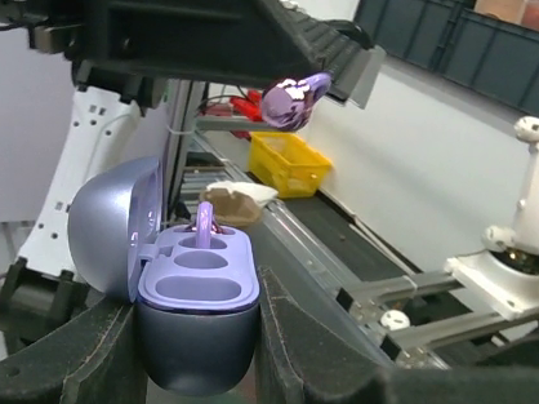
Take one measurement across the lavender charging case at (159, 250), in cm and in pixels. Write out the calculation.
True size ≈ 5.3 cm
Opposite edges: (106, 172), (244, 374)
Size in the image = √((244 − 106)² + (374 − 172)²) = 245 px
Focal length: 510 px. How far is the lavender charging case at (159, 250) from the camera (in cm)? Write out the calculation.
Distance = focal length × true size / size in the image = 510 × 5.3 / 245 = 11.0 cm
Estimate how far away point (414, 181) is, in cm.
255.0
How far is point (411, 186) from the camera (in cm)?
256.8
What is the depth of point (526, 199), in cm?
81.9
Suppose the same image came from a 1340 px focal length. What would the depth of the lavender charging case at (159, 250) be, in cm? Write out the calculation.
Distance = focal length × true size / size in the image = 1340 × 5.3 / 245 = 29.0 cm
